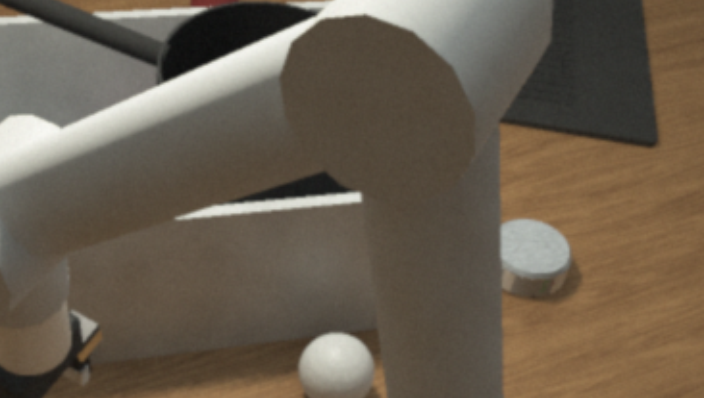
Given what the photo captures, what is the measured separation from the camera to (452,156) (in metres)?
0.341

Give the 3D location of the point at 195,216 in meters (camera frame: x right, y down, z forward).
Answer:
(-0.125, 0.014, 0.775)

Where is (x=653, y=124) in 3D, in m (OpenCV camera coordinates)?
(0.363, -0.089, 1.199)

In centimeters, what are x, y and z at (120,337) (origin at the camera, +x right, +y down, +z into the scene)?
(-20.5, 12.2, 84.8)

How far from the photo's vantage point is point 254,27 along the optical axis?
0.938 m

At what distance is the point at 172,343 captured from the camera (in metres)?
0.871

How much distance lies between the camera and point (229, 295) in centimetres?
84.6

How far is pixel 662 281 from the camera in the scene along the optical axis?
3.336ft

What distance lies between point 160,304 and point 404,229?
1.597 ft

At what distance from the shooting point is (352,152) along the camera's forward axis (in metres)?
0.361

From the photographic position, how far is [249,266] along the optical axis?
827 millimetres

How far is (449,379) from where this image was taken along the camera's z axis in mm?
437

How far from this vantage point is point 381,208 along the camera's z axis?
0.391m

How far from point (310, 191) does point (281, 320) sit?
13.1 cm
